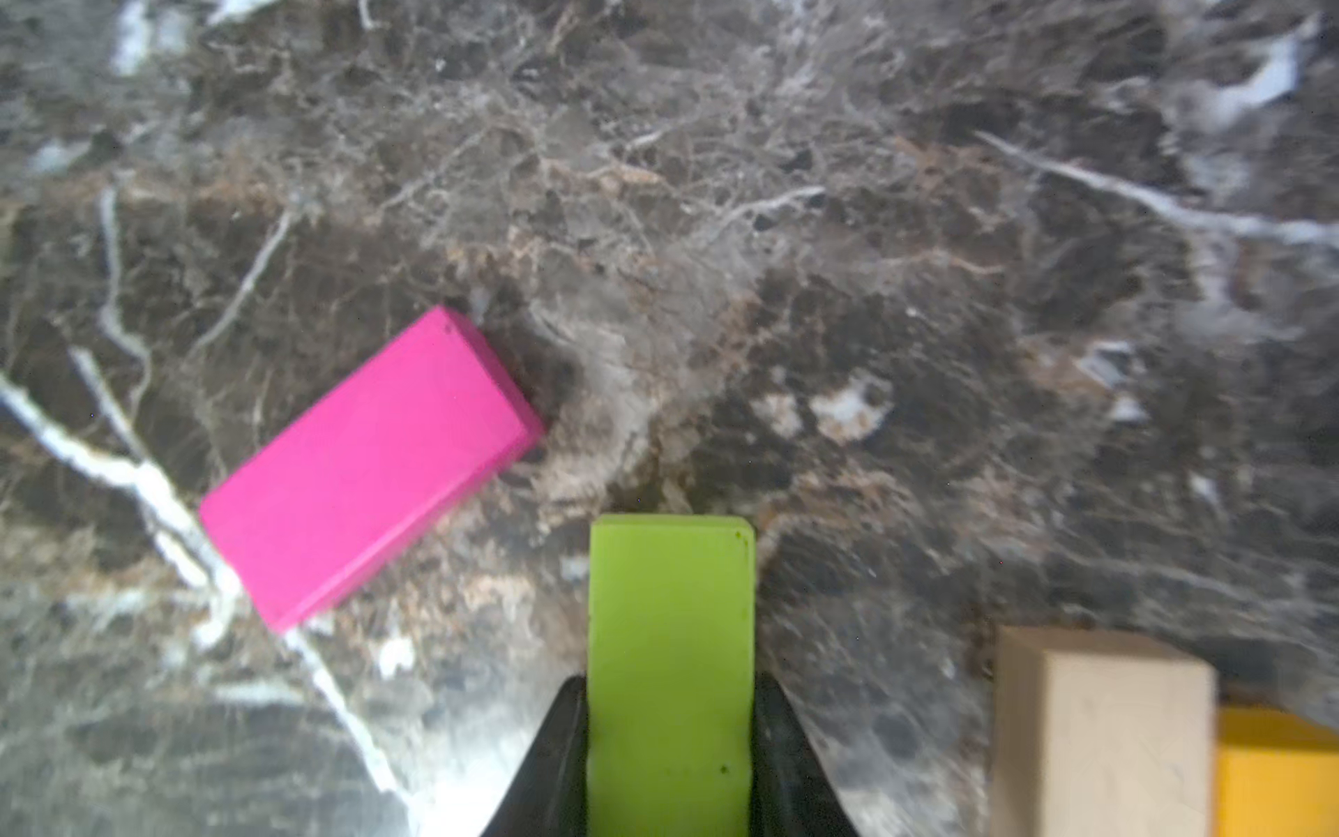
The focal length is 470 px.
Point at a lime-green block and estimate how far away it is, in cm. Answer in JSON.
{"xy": [671, 565], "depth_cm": 8.3}
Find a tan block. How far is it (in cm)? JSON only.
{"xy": [1104, 702], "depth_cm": 8.5}
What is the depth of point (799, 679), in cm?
10.0
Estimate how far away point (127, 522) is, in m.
0.105
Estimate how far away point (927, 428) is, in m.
0.101
